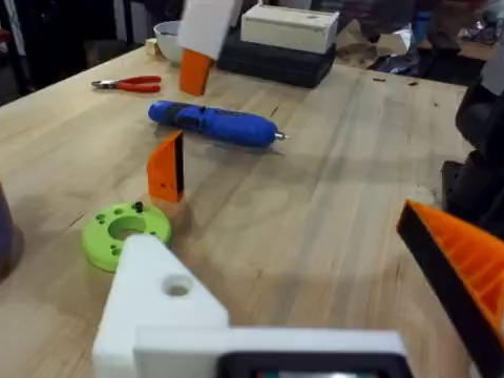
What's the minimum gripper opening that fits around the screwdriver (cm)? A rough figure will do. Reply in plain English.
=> In reality, the screwdriver is 5 centimeters wide.
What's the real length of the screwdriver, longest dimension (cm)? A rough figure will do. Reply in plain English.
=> Measured end to end, the screwdriver is approximately 22 centimeters.
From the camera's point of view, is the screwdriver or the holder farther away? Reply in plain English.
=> Checking the holder against the screwdriver, the farther from the camera turns out to be the screwdriver.
